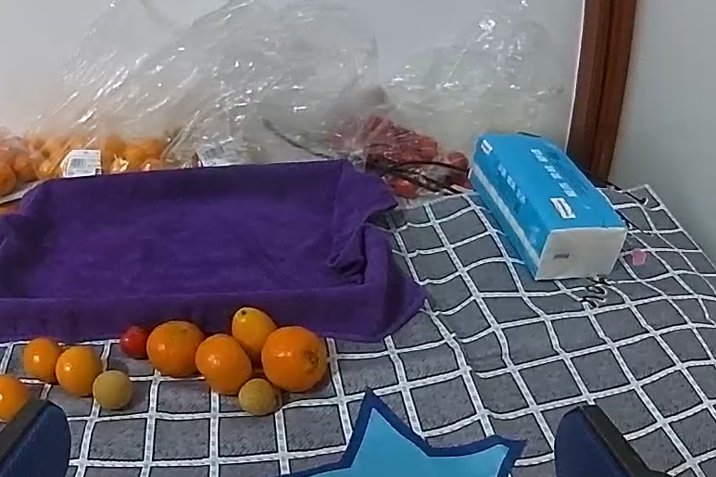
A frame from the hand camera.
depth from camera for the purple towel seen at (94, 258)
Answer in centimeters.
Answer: 50.1 cm
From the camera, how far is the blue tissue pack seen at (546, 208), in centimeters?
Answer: 44.0 cm
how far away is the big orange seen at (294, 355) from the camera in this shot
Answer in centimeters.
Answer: 36.1 cm
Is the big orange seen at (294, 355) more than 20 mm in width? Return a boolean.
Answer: true
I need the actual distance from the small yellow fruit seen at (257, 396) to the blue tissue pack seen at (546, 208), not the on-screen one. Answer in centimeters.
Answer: 27.3 cm
